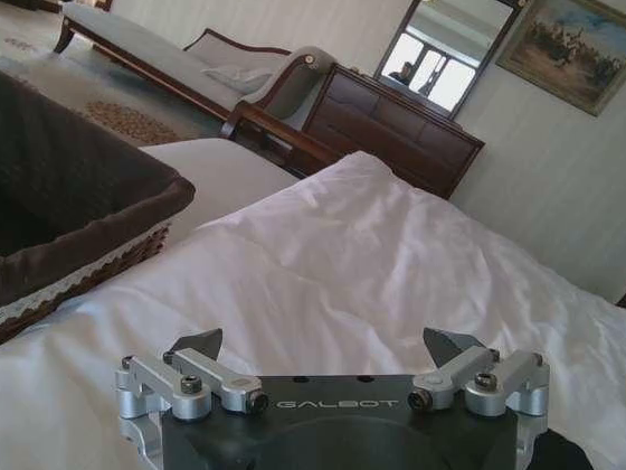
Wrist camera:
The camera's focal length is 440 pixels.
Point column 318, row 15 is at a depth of 333 centimeters.
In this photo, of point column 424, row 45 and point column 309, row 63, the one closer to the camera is point column 309, row 63.
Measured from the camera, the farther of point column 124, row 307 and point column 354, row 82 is point column 354, row 82.
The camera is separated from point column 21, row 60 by 262 centimeters.
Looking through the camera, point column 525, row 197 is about 334 centimeters away.
